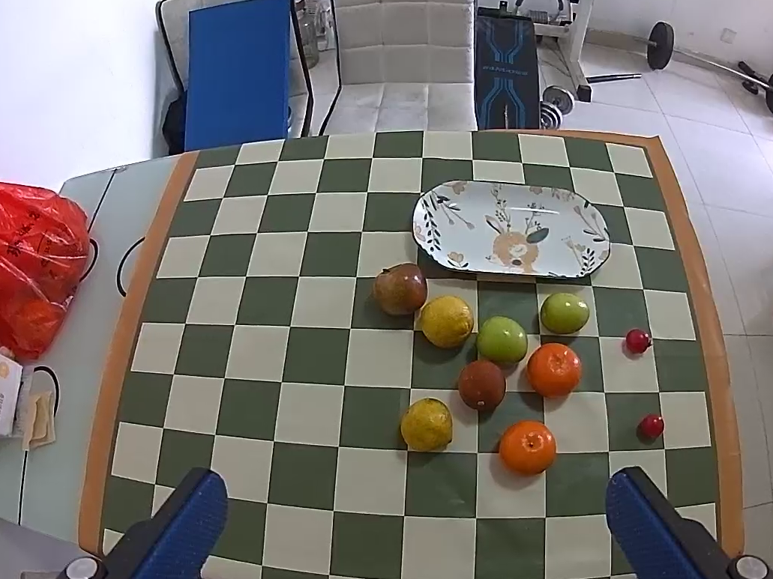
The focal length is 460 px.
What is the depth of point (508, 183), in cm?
62.8
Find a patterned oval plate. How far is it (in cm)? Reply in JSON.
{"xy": [483, 227], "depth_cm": 62.2}
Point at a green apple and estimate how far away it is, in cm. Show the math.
Pixel: (500, 338)
Endpoints: (477, 340), (526, 340)
Apparent size = 526 - 477 = 49 px
True size ≈ 5.7 cm
Depth = focal length * true size / apparent size = 460 * 5.7 / 49 = 53.5 cm
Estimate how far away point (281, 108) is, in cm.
105.5
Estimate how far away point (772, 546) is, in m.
1.01
